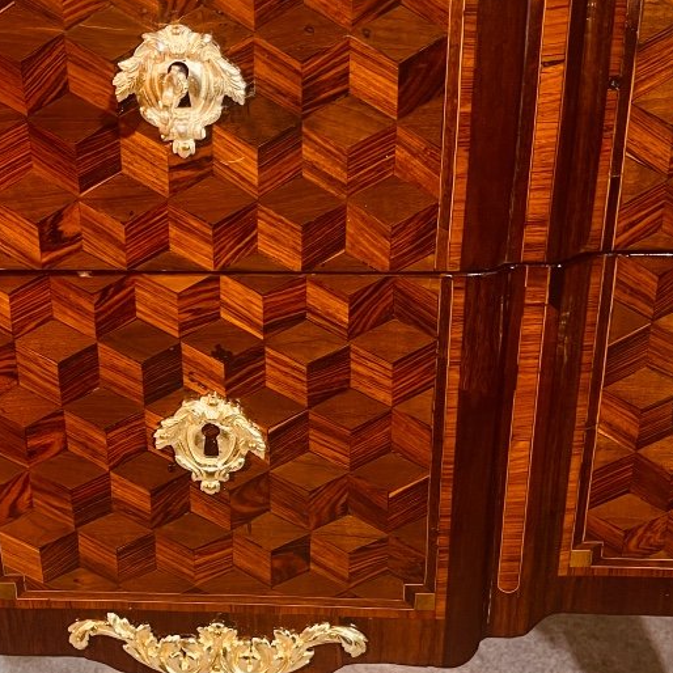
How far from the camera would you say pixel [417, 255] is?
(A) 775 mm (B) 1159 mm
(B) 1159 mm

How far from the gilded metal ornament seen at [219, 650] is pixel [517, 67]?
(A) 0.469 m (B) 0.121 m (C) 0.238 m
(A) 0.469 m

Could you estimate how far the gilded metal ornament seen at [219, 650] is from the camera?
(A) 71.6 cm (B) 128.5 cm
(B) 128.5 cm

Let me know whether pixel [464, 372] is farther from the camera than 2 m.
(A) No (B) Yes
(A) No

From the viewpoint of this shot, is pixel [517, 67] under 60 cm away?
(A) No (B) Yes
(A) No

